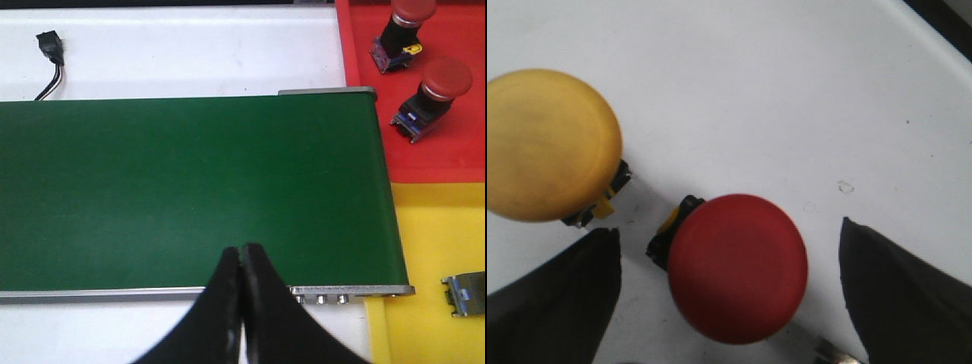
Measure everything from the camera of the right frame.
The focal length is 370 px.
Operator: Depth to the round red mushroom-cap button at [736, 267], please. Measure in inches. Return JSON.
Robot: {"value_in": 3.8}
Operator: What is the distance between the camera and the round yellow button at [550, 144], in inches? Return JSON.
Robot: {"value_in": 3.6}
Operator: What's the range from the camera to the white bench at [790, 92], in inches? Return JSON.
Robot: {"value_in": 7.7}
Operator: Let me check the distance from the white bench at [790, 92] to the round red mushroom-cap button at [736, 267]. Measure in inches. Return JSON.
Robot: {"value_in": 4.8}
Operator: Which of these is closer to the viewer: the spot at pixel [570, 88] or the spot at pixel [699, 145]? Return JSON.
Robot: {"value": "spot at pixel [570, 88]"}
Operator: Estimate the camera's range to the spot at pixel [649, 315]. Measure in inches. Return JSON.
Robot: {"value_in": 6.3}
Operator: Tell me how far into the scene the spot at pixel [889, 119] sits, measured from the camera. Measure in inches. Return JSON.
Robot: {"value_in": 8.2}
